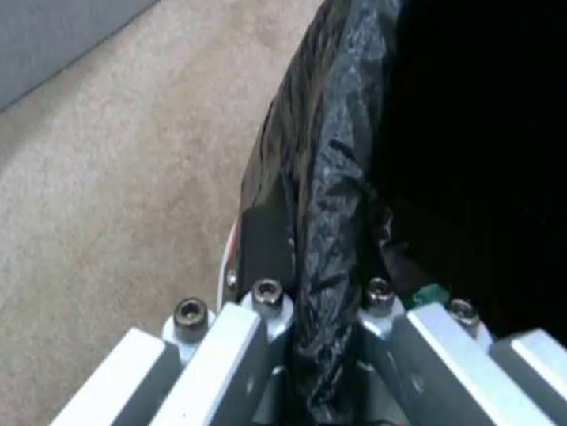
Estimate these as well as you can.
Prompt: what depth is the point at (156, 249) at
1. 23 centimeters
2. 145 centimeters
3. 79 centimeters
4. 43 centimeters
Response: 4

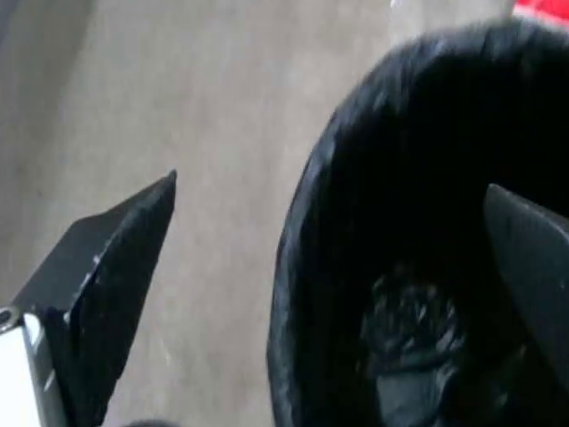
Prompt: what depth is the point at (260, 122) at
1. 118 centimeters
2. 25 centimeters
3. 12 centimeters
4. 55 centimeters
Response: 4

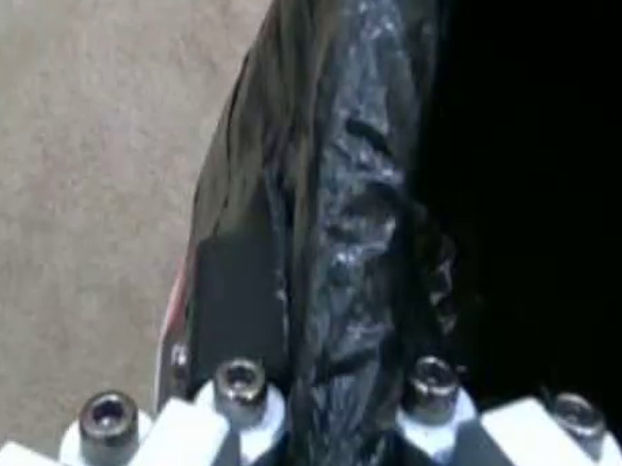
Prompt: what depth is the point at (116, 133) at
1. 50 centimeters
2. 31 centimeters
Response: 1

